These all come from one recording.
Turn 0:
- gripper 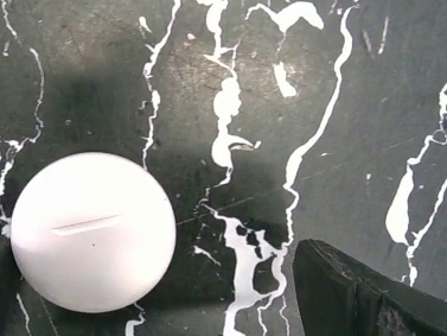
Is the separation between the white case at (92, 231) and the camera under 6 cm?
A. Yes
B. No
B.
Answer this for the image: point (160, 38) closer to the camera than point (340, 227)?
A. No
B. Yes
B.
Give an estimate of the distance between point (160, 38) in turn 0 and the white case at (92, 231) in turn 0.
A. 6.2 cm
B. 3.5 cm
A.
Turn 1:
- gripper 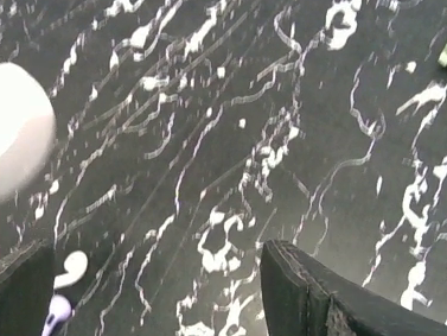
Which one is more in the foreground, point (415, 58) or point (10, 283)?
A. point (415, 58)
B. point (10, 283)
B.
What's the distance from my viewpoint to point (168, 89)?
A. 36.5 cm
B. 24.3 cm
A.
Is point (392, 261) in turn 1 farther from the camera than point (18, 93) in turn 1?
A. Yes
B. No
A.
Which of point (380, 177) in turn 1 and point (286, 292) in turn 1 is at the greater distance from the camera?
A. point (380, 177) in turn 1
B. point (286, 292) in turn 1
A.
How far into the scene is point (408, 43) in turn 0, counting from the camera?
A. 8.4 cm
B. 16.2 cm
B.
